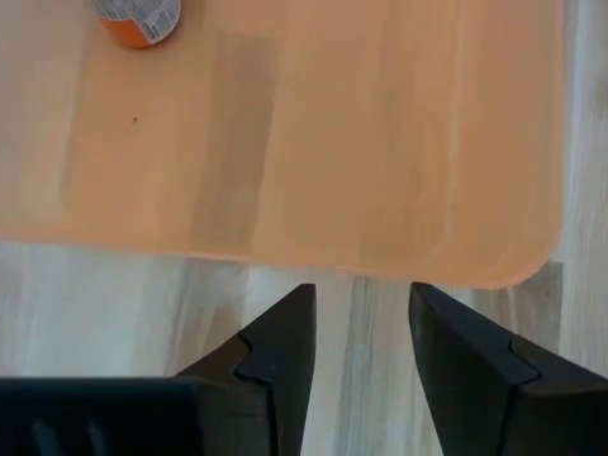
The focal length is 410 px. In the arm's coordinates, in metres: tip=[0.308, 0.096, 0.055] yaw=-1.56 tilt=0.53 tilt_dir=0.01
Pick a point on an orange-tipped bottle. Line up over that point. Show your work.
Orange-tipped bottle: at (141, 20)
Where the gripper would land: (353, 305)
Error right in the picture ≈ -0.085 m
Error up in the picture ≈ 0.112 m
Picture right, in the arm's axes = (cos(yaw), sin(yaw)) = (cos(-1.56), sin(-1.56)) = (0.011, -1.000)
Picture up, in the arm's axes = (-sin(yaw), cos(yaw)) = (1.000, 0.011)
Move = error right · picture right + error up · picture up = -0.085 · (0.011, -1.000) + 0.112 · (1.000, 0.011) = (0.111, 0.086) m
New position = tip + move = (0.308, 0.096) + (0.111, 0.086) = (0.419, 0.182) m
Length of the move = √(0.111² + 0.086²) = 0.140 m
Already lined up (within 0.02 m)? 0.140 ≥ 0.02, so no
